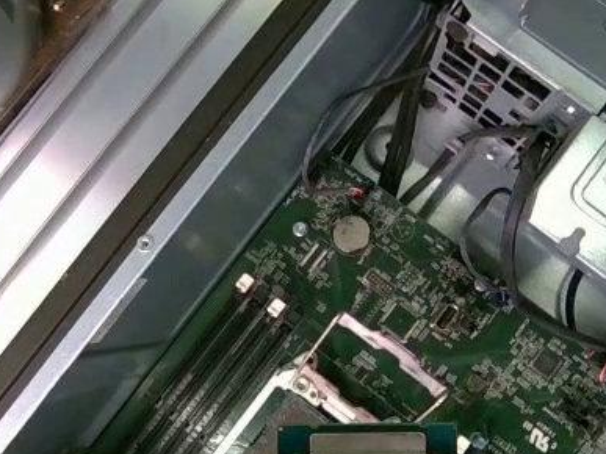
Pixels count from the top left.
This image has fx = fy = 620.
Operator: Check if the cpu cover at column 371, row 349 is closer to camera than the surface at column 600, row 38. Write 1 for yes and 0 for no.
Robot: 0
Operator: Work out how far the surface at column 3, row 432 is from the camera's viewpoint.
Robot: Approximately 182 millimetres
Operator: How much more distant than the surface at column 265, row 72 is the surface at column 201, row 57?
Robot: Approximately 185 millimetres
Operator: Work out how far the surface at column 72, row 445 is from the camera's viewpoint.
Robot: Approximately 318 millimetres
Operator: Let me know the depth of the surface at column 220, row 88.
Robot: Approximately 191 millimetres
